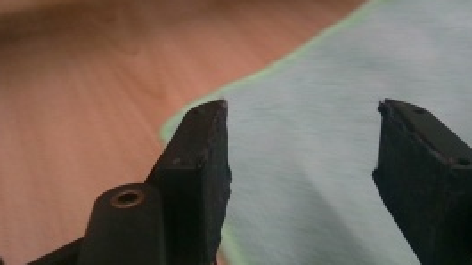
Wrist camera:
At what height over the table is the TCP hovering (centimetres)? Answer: 5.0
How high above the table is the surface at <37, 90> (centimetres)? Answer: 0.0
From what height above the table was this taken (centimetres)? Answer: 14.1
